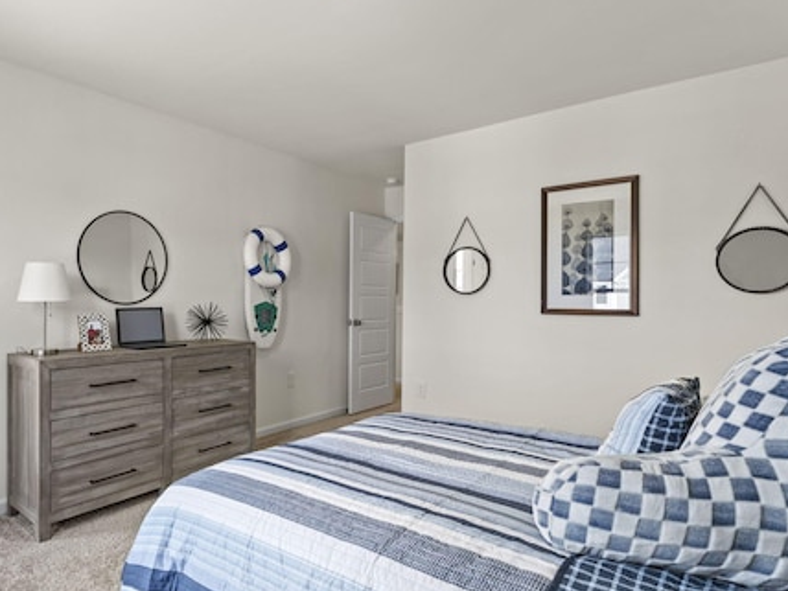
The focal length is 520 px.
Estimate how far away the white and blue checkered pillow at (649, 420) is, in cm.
135.2
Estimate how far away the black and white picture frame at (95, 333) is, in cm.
304.7
